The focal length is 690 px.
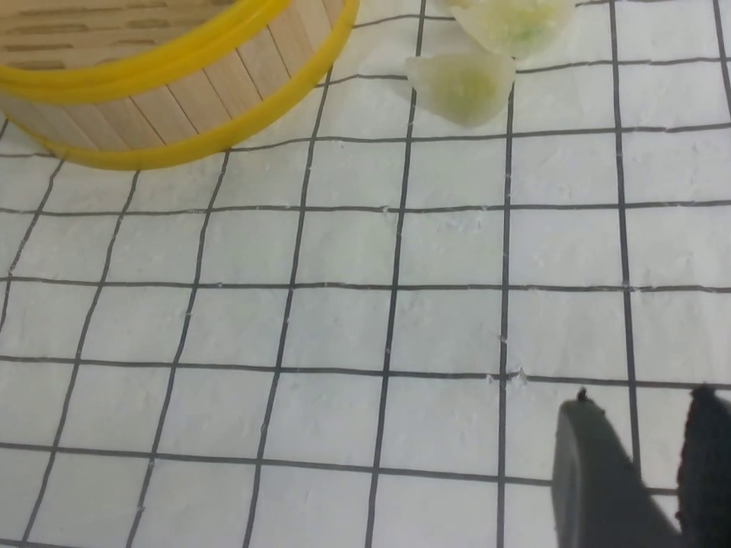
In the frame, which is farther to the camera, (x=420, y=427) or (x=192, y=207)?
(x=192, y=207)

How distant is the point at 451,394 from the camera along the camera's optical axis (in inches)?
10.80

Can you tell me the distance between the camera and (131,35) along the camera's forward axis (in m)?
0.38

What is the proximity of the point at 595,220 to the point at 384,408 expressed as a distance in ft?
0.40

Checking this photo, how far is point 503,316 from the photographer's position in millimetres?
285

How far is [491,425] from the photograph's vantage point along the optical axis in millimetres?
265

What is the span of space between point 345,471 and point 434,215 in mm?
120

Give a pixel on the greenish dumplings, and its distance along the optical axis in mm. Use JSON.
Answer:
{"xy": [464, 85], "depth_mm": 330}

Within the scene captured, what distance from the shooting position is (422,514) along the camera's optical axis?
25.5cm

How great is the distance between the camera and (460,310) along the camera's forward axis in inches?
11.42

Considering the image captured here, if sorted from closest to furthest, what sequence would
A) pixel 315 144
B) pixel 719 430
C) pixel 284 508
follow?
1. pixel 719 430
2. pixel 284 508
3. pixel 315 144

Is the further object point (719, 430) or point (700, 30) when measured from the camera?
point (700, 30)

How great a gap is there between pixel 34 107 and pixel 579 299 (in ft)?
0.88

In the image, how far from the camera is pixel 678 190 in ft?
0.96

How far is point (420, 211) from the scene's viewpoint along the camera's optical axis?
1.039 feet

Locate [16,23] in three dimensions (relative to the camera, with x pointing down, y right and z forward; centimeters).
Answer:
(-14.3, -19.9, 40.0)

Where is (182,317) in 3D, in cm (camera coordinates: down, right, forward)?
(2.0, -8.4, 31.8)

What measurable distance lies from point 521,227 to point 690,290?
7.2 cm
